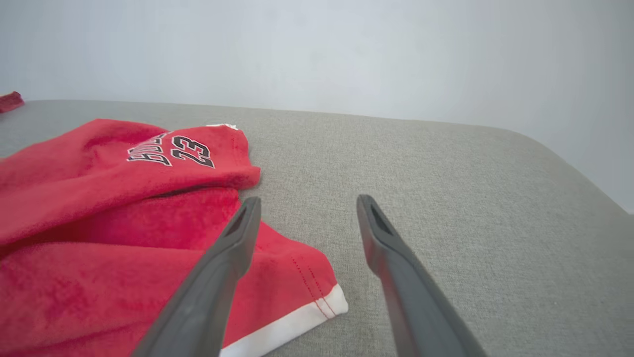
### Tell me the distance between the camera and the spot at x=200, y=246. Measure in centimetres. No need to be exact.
17

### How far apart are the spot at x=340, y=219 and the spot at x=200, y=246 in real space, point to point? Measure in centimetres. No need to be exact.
11

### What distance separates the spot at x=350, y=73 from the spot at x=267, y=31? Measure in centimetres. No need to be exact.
19

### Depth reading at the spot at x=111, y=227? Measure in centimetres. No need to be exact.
15

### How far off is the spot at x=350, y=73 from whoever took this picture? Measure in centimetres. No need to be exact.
52

